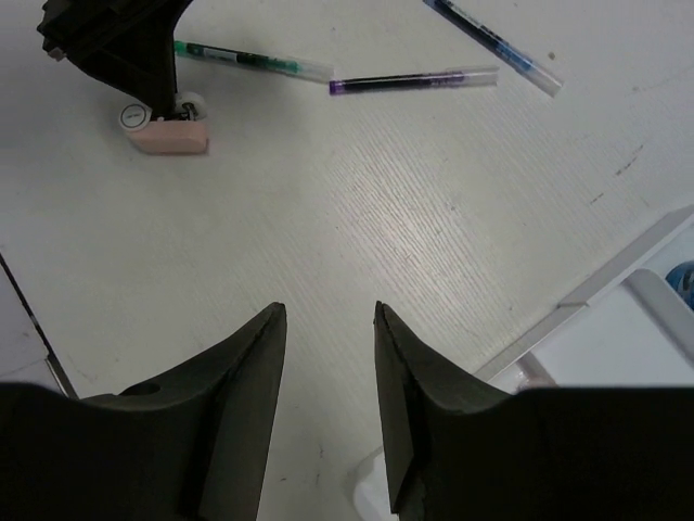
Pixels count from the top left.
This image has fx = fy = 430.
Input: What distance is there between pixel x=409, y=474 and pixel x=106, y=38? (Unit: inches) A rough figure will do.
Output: Around 12 in
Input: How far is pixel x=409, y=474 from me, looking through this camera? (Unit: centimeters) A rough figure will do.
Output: Around 7 cm
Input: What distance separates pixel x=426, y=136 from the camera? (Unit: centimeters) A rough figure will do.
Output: Around 35 cm
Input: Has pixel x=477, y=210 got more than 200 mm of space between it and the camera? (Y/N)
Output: Y
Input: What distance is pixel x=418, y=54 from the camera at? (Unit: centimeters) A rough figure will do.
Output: Around 36 cm
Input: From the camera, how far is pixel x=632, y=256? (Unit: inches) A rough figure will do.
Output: Around 12 in
